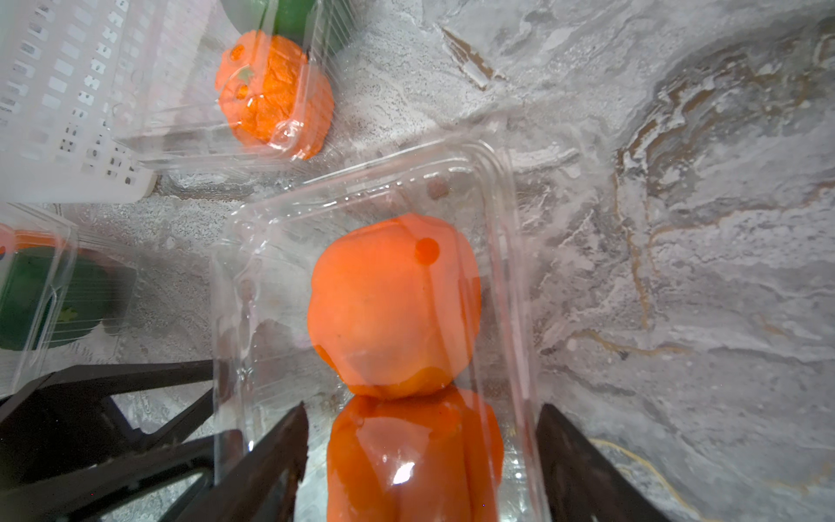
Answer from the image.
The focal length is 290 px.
<question>Given the gripper's current pointing direction, how far ahead of the fingertips is the orange near (395, 299)?</question>
<answer>3.6 cm.</answer>
<question>How far are the gripper fingertips from the container near (448, 180)?</question>
<answer>12.1 cm.</answer>
<question>how far is the orange near (395, 299) off the gripper line vertically in the hand cam</question>
<answer>2.0 cm up.</answer>
<question>How far should you strafe to line up with the orange near (395, 299)?</question>
<answer>0.9 cm to the left.</answer>
